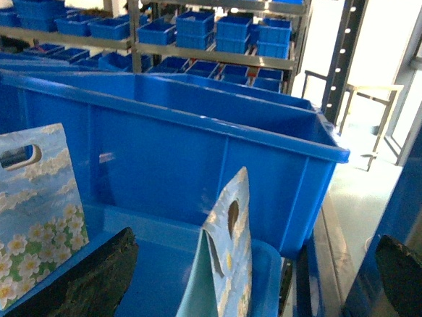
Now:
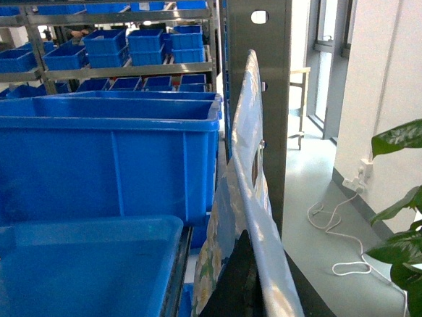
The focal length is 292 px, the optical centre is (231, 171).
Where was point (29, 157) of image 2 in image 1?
[135, 146]
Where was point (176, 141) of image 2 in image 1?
[294, 165]
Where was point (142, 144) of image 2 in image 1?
[255, 159]
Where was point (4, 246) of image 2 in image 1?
[94, 226]
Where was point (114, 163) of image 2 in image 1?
[219, 172]
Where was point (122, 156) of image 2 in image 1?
[230, 166]
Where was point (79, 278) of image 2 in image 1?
[164, 291]
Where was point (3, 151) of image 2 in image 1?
[113, 134]
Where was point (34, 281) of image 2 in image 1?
hidden
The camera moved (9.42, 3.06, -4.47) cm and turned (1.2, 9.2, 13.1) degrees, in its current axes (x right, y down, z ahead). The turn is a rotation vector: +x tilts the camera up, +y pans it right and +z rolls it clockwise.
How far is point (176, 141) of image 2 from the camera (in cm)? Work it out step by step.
Same point in image 1: (294, 165)
Lens distortion: small
Corrected for the turn = (294, 165) rotated by (-1.2, -9.2, -13.1) degrees = (244, 163)
Shift in x = 244 - 176 = 68 px
Pixels from centre = 244 - 231 = 13 px
Depth = (focal length * move right - pixels from centre * move ahead) / shift = (292 * 9.42 - 13 * (-4.47)) / 68 = (2750.64 - (-58.11)) / 68 = 2808.75 / 68 = 41.3 cm
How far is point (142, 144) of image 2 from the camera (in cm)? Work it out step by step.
Same point in image 1: (255, 159)
Lens distortion: small
Corrected for the turn = (255, 159) rotated by (-1.2, -9.2, -13.1) degrees = (206, 165)
Shift in x = 206 - 142 = 64 px
Pixels from centre = 206 - 231 = -25 px
Depth = (focal length * move right - pixels from centre * move ahead) / shift = (292 * 9.42 - (-25) * (-4.47)) / 64 = (2750.64 - 111.75) / 64 = 2638.89 / 64 = 41.2 cm
